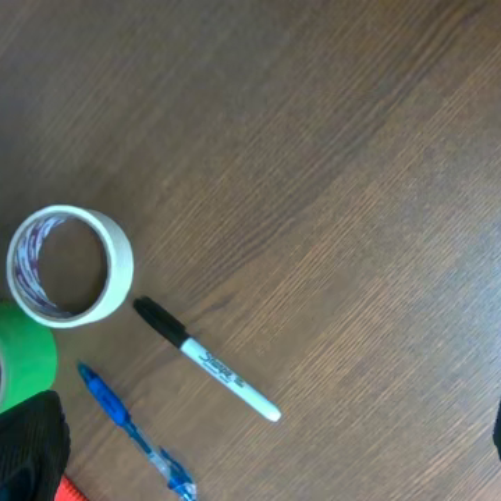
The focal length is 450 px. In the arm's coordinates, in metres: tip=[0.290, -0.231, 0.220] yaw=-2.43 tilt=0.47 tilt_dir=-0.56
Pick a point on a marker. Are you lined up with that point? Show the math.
Marker: at (164, 322)
Spot straight below the gripper: (335, 306)
Offset right in the image ≈ -0.127 m
Offset up in the image ≈ -0.015 m
Image right, in the arm's axes = (cos(yaw), sin(yaw)) = (cos(-2.43), sin(-2.43)) = (-0.757, -0.653)
Image up, in the arm's axes = (-sin(yaw), cos(yaw)) = (0.653, -0.757)
Move = offset right · image right + offset up · image up = -0.127 · (-0.757, -0.653) + (-0.015) · (0.653, -0.757) = (0.086, 0.094) m
Target = tip + move = (0.290, -0.231) + (0.086, 0.094) = (0.376, -0.137) m
Length of the move = √(0.086² + 0.094²) = 0.127 m
Lined up (within 0.02 m)? 0.127 ≥ 0.02, so no
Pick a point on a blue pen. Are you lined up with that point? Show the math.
Blue pen: at (176, 475)
Spot straight below the gripper: (335, 306)
Offset right in the image ≈ -0.118 m
Offset up in the image ≈ -0.131 m
Image right, in the arm's axes = (cos(yaw), sin(yaw)) = (cos(-2.43), sin(-2.43)) = (-0.757, -0.653)
Image up, in the arm's axes = (-sin(yaw), cos(yaw)) = (0.653, -0.757)
Move = offset right · image right + offset up · image up = -0.118 · (-0.757, -0.653) + (-0.131) · (0.653, -0.757) = (0.004, 0.176) m
Target = tip + move = (0.290, -0.231) + (0.004, 0.176) = (0.294, -0.055) m
Length of the move = √(0.004² + 0.176²) = 0.176 m
Lined up (within 0.02 m)? 0.176 ≥ 0.02, so no
